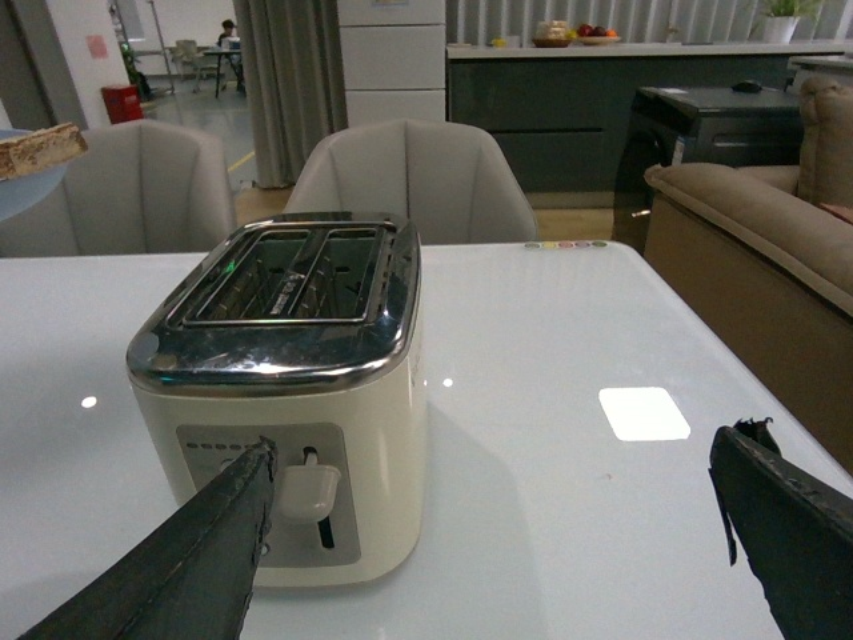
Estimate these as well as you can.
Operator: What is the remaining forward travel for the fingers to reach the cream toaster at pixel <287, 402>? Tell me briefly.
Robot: That'd be 4.8 in.
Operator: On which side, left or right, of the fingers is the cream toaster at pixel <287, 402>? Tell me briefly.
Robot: Left, I think.
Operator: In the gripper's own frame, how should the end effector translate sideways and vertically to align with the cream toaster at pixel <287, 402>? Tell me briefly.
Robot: You'd move 2.9 in left and 3.4 in down.
